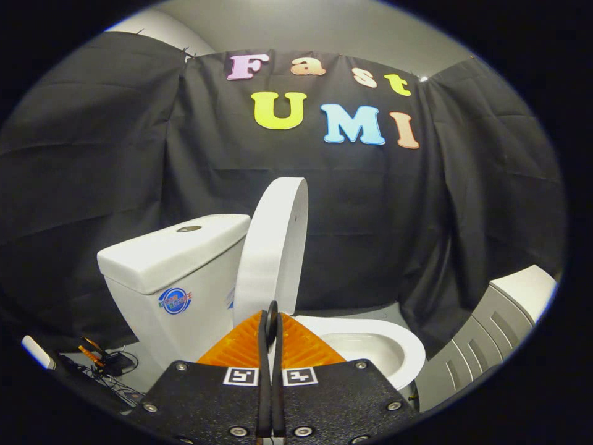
What's the additional depth of the open white bowl at <399, 347> compared with the blue sticker at <175, 301> in m? The open white bowl at <399, 347> sits 0.18 meters further back.
How much distance separates the camera from point <374, 185> in m? Estimated at 1.13 meters.
Compared with point <318, 299>, is point <170, 248> farther from the camera? no
